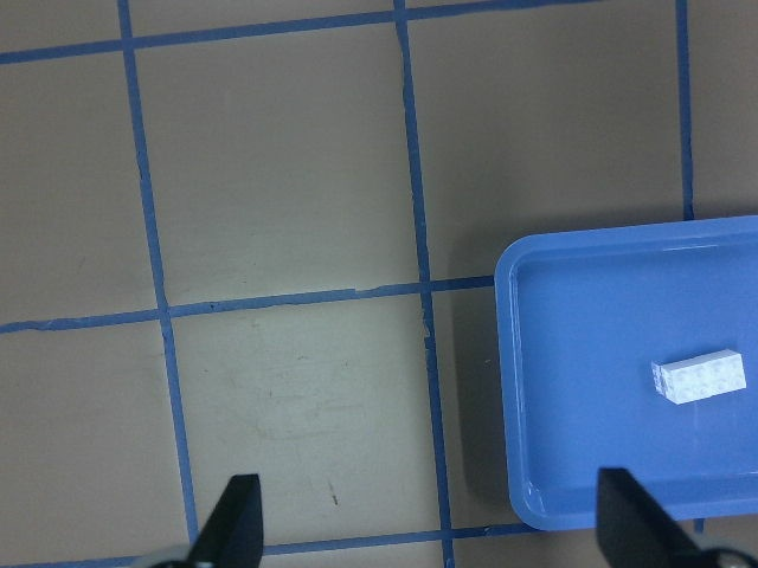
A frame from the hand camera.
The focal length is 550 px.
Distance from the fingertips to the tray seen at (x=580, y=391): 39 centimetres.
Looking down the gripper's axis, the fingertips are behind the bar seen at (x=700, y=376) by 32 centimetres.
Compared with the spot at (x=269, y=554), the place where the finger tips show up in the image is higher.
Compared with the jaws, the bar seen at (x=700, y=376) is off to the right.
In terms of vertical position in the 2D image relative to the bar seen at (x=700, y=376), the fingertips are further down.
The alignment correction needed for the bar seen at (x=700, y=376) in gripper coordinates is 27 centimetres to the right and 6 centimetres down.
